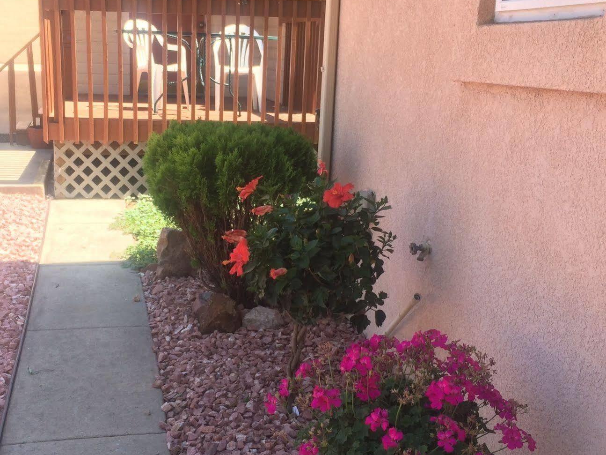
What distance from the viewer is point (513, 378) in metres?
2.96

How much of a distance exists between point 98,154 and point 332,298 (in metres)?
5.17

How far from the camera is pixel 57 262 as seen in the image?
6.00 m

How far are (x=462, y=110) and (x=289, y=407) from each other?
59.1 inches

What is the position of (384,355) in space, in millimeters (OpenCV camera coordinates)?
(280, 442, 2735)

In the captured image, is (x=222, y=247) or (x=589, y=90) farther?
(x=222, y=247)

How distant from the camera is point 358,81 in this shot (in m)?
4.84

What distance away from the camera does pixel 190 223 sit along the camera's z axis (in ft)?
16.0

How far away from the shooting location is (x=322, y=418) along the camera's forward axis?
2559 millimetres

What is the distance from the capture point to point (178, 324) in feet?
15.6

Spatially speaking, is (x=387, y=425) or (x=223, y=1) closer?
(x=387, y=425)

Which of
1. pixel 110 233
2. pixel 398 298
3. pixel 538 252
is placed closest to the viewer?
pixel 538 252

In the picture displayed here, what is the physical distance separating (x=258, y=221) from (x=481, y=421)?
2.34 meters

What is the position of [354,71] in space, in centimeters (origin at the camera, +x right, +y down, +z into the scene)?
(32, -96, 494)

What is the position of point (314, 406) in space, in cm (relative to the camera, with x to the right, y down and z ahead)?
(4, 56, 250)

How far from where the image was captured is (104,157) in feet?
27.2

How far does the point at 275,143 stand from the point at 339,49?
35.0 inches

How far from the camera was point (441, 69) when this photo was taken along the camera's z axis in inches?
141

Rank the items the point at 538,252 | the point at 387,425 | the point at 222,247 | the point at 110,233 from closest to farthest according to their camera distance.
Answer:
the point at 387,425
the point at 538,252
the point at 222,247
the point at 110,233

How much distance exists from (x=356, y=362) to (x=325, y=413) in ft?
0.63

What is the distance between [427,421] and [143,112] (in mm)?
6643

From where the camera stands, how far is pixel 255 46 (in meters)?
8.85

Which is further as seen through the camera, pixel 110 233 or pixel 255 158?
pixel 110 233
